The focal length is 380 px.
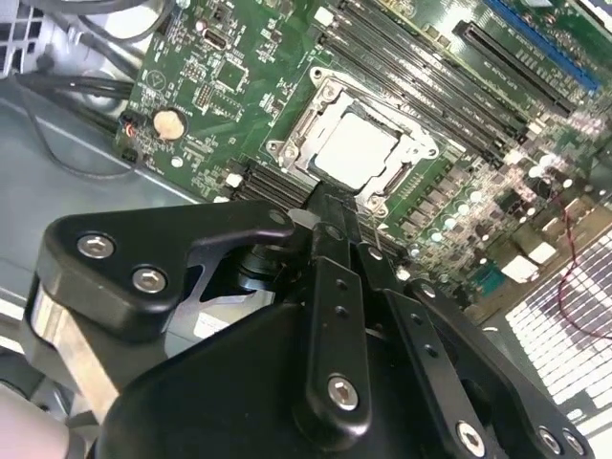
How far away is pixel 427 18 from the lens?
0.222 meters

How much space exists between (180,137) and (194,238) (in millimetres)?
195

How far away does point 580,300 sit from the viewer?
243mm

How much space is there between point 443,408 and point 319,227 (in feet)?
0.227

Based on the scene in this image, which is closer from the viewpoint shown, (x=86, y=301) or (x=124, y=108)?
(x=86, y=301)

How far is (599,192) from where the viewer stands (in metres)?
0.261

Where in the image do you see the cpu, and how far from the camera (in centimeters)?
(356, 148), 25.5 centimeters

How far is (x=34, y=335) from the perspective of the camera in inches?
3.05

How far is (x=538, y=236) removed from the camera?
0.890ft

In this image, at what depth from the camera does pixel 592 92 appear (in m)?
0.240

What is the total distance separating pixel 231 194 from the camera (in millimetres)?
269

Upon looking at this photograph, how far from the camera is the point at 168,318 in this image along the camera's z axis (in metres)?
0.073

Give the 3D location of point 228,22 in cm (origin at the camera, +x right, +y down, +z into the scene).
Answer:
(-4.6, -12.3, 22.6)

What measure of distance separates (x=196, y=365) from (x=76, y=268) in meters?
0.028

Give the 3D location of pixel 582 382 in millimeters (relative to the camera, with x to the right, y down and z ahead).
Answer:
(163, 92, 220)

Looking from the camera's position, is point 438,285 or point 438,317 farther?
point 438,285

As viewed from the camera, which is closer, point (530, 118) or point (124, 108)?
point (530, 118)
